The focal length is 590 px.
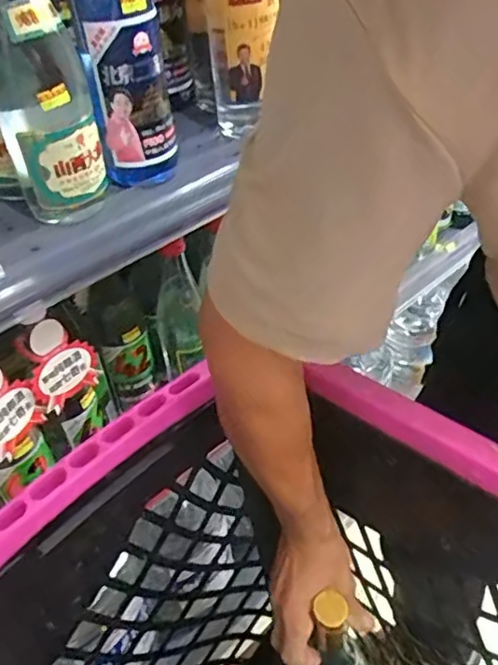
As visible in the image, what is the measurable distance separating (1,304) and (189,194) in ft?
0.613

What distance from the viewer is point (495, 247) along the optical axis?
33.8cm

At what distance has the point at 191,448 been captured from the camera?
0.498 m

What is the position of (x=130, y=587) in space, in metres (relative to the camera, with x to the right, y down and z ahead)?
(-0.101, 0.216, 0.504)

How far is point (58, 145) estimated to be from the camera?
42.6cm

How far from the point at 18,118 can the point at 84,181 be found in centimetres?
7.3

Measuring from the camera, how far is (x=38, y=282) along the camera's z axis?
45.6 centimetres

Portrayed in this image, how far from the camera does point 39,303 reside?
1.497 feet

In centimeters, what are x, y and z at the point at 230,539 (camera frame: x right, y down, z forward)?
(-1.8, 20.0, 57.7)

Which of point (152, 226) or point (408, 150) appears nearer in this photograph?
point (408, 150)

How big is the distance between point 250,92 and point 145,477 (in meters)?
0.353

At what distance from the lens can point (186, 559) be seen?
547 millimetres

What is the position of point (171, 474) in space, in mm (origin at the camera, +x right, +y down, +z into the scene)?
(-65, 118, 493)

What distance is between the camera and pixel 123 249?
1.616 ft

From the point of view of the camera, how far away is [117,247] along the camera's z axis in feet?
1.606

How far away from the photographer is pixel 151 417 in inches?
18.01

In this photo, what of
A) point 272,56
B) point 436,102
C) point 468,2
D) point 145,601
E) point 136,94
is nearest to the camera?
point 468,2

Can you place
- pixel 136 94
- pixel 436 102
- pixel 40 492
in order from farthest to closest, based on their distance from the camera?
pixel 136 94
pixel 40 492
pixel 436 102

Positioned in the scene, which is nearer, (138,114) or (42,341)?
(138,114)

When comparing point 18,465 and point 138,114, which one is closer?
point 138,114

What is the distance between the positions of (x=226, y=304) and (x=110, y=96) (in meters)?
0.237

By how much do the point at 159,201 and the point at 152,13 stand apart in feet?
0.470

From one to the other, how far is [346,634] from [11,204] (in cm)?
50.4
